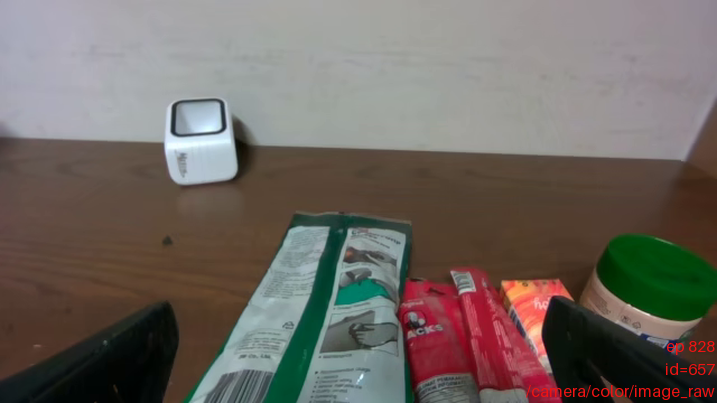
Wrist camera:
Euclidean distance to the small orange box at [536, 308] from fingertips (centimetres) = 25
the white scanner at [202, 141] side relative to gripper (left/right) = left
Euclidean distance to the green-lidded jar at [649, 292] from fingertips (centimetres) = 25
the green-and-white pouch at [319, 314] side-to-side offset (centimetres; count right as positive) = -3
